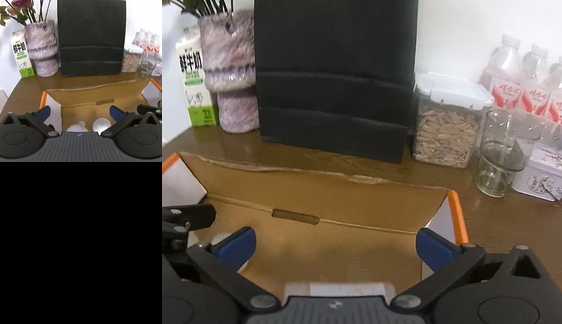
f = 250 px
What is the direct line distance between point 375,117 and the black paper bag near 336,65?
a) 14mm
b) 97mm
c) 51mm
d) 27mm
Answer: b
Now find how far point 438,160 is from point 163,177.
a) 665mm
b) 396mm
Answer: b
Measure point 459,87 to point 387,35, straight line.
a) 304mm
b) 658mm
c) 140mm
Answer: c
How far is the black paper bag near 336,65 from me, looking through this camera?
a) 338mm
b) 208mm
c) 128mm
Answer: a
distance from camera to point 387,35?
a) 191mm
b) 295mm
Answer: b
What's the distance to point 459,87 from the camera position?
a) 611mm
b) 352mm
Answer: b
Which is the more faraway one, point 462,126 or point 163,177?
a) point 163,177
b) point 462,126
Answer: b
